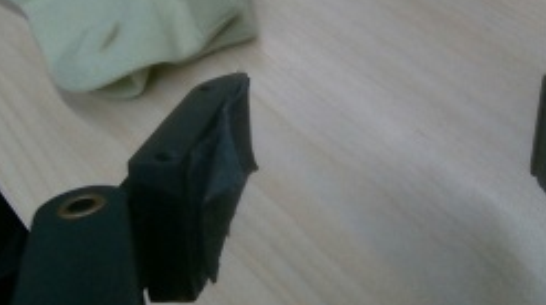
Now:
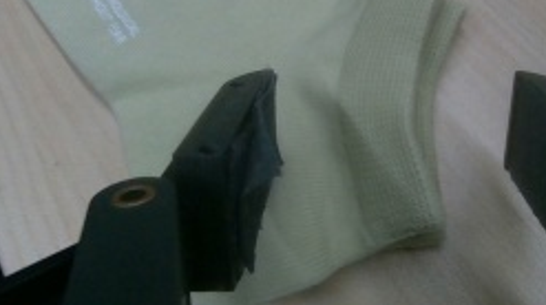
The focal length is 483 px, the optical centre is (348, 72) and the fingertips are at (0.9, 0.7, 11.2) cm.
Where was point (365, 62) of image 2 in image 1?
out of view
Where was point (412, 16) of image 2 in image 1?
out of view
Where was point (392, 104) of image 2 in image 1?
out of view
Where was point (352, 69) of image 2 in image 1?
out of view
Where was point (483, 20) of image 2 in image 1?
out of view
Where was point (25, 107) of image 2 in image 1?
out of view
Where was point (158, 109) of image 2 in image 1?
[55, 1]
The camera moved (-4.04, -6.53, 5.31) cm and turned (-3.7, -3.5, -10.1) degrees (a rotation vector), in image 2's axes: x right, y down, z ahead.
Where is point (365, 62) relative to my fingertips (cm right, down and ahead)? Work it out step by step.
In image 1: out of view, so can't triangulate
Depth ≈ 12.7 cm
Right of the camera = (x - centre x) × depth / focal length = (365 - 348) × 12.7 / 483 = 0.4 cm
Down from the camera = (y - centre y) × depth / focal length = (62 - 72) × 12.7 / 483 = -0.3 cm
Offset = (right, down, depth) - fingertips = (0.4, -0.3, 12.7) - (0.9, 0.7, 11.2) = (-0.5, -1.0, 1.5) cm
Between the fingers? no
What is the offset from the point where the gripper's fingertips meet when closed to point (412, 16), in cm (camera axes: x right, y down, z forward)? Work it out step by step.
In image 1: out of view, so can't triangulate
Depth ≈ 13.3 cm
Right of the camera = (x - centre x) × depth / focal length = (412 - 348) × 13.3 / 483 = 1.8 cm
Down from the camera = (y - centre y) × depth / focal length = (16 - 72) × 13.3 / 483 = -1.5 cm
Offset = (right, down, depth) - fingertips = (1.8, -1.5, 13.3) - (0.9, 0.7, 11.2) = (0.9, -2.2, 2.1) cm
Between the fingers? no
